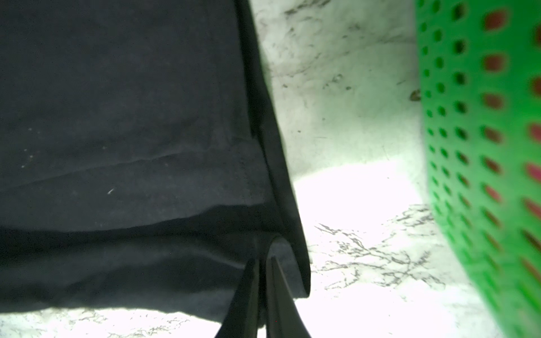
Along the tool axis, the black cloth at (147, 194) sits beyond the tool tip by 4 centimeters.
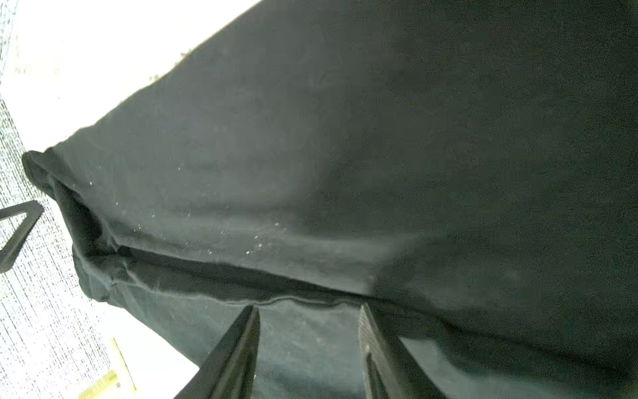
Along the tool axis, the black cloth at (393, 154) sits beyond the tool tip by 2 centimeters.
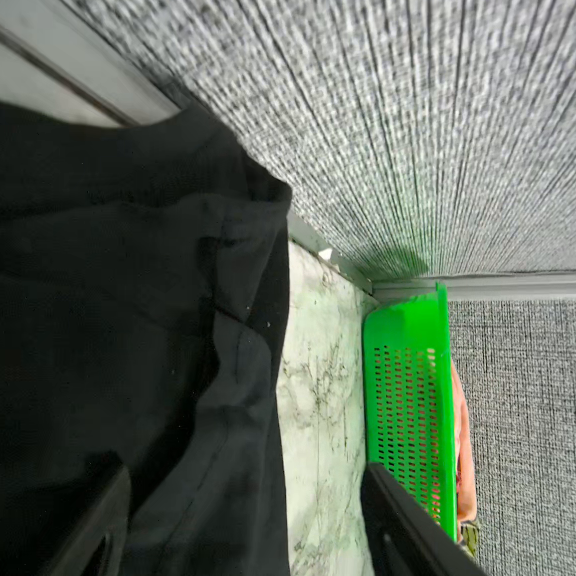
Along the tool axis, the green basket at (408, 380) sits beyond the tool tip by 24 centimeters.
